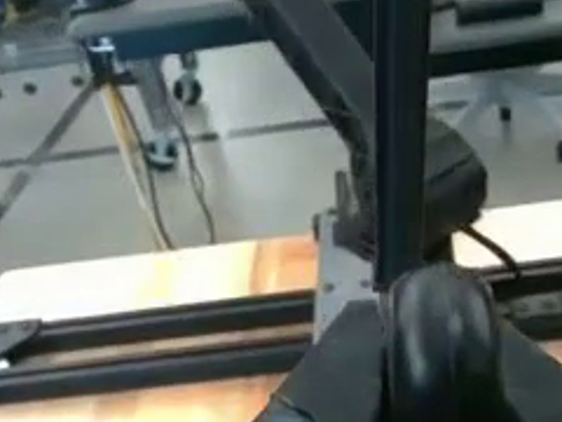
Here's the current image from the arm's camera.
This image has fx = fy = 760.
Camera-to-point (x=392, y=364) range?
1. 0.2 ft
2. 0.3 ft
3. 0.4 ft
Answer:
2. 0.3 ft
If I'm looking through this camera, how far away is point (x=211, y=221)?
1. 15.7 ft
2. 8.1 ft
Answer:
2. 8.1 ft
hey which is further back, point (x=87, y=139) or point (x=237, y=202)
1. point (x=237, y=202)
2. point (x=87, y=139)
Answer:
2. point (x=87, y=139)
